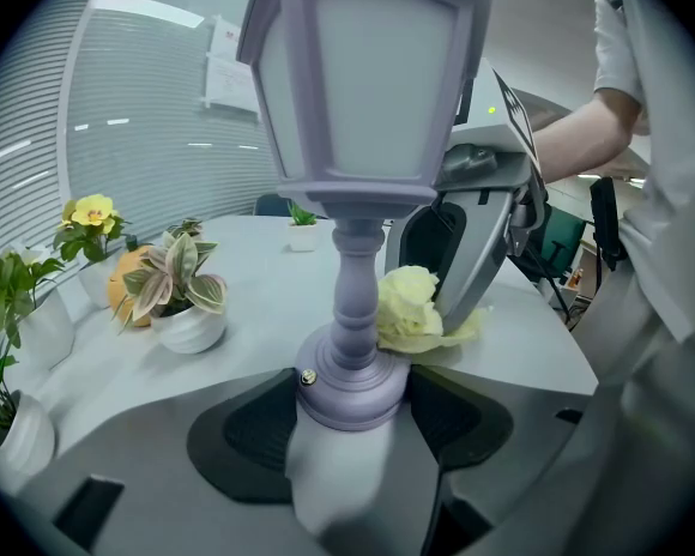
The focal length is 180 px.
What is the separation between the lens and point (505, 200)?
0.08m

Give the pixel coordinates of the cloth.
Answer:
[412,312]

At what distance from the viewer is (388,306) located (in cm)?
9.1

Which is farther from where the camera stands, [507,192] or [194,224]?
[194,224]

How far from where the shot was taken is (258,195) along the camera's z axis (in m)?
0.87

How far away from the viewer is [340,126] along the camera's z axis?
0.03 metres

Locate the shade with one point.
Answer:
(368, 79)

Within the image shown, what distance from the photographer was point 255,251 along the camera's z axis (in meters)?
0.31

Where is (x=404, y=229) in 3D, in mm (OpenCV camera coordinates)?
(49, -42, 148)

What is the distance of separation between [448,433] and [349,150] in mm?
101

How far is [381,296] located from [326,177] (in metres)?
0.07

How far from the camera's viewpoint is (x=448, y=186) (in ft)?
0.38

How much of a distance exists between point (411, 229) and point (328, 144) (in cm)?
12.5

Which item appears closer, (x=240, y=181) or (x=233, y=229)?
(x=233, y=229)

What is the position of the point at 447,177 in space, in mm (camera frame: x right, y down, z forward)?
(74, -75, 114)

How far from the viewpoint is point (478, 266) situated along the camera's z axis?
3.41 inches

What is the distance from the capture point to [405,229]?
0.482 ft

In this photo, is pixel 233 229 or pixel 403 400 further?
pixel 233 229

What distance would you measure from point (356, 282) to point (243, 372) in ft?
0.37
